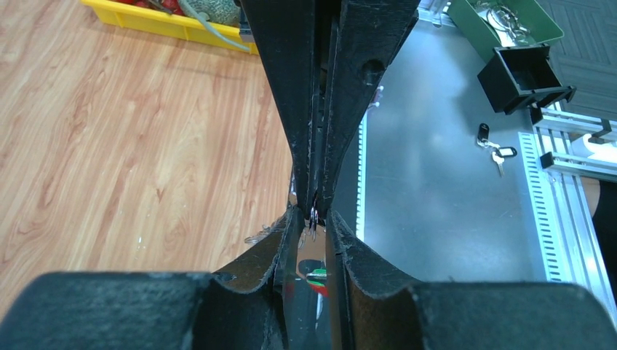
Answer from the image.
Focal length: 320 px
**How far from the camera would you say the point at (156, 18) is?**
559 millimeters, roughly.

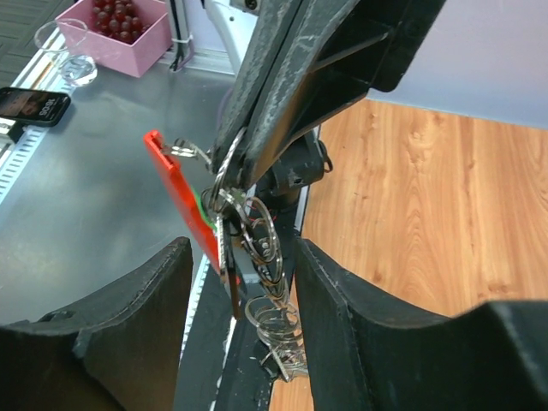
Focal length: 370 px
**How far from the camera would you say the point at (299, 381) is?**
456 millimeters, roughly.

